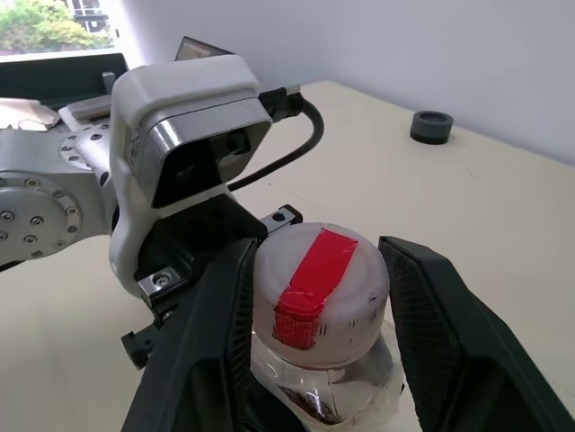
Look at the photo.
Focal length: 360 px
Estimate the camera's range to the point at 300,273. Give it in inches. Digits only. 3.6
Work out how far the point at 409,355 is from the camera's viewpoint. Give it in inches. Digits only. 3.1
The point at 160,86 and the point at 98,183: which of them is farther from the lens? point at 98,183
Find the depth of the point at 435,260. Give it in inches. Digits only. 3.1
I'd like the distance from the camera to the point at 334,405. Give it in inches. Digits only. 4.2
